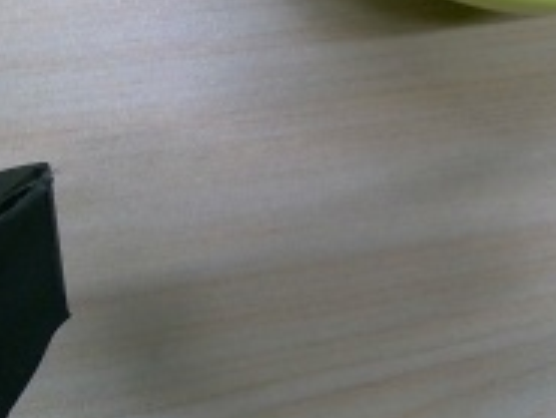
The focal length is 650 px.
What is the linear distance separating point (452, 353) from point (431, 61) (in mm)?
57

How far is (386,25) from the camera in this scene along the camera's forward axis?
0.423 feet

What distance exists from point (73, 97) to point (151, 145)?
1.8 centimetres

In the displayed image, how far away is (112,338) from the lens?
124 millimetres

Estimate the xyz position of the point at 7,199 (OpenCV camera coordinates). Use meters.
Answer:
(-0.032, -0.001, 0.080)

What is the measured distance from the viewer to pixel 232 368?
124 millimetres

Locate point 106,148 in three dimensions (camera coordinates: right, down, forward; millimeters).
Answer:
(-33, -12, 127)

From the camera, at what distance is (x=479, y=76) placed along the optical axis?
5.02 inches

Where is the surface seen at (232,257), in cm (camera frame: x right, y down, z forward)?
(-0.8, 0.9, 12.5)

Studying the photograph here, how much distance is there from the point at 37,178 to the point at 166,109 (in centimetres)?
4.7

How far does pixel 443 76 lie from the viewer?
12.8 cm

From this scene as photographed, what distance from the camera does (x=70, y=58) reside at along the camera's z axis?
12.9cm

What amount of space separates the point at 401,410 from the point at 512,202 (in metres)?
0.04

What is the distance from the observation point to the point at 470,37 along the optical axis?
128mm

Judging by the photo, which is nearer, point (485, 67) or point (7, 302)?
point (7, 302)

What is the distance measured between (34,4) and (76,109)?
0.02 m

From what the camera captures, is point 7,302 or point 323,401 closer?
point 7,302

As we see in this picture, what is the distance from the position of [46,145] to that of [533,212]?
9.5 cm

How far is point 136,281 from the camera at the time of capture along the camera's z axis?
12.5 centimetres

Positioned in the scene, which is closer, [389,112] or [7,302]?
[7,302]

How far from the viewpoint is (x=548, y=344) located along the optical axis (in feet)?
0.40
